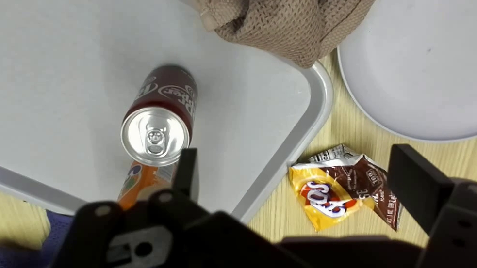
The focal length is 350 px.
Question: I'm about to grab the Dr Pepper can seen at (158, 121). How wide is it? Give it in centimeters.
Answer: 5 centimeters

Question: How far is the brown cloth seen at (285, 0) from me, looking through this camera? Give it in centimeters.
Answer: 26 centimeters

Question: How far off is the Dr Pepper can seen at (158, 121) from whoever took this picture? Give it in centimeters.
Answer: 27 centimeters

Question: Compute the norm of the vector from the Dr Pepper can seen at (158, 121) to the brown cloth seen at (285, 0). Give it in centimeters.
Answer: 13 centimeters

